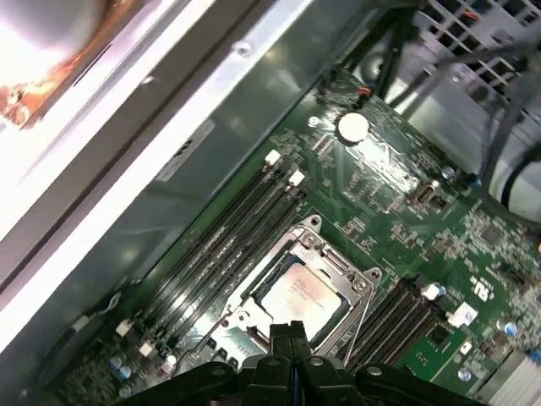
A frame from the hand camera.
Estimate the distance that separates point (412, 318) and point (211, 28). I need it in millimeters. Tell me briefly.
The distance of point (412, 318) from point (211, 28) is about 218 mm.
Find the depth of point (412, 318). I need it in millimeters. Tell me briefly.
Point (412, 318) sits 226 mm from the camera.
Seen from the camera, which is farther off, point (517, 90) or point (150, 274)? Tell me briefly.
Of the two, point (517, 90) and point (150, 274), the farther is point (150, 274).
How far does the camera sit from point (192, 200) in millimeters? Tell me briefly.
Point (192, 200) lies at roughly 191 mm from the camera.
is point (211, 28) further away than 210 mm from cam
no
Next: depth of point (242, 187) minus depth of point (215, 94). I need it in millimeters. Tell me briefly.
The depth of point (242, 187) exceeds that of point (215, 94) by 147 mm.
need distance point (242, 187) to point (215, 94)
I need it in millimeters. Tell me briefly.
In the real scene, point (242, 187) and point (215, 94) are separated by 148 mm, point to point.
